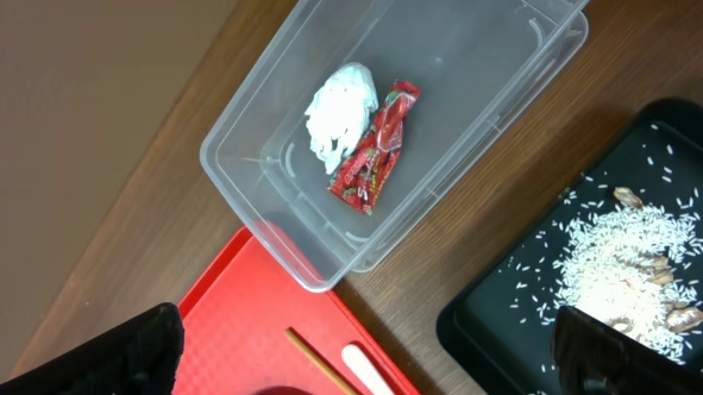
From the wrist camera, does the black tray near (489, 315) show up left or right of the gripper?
Right

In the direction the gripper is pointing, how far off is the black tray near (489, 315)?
20.2 cm

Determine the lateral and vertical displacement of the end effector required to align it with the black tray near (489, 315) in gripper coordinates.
Right 11.3 cm, down 19.0 cm

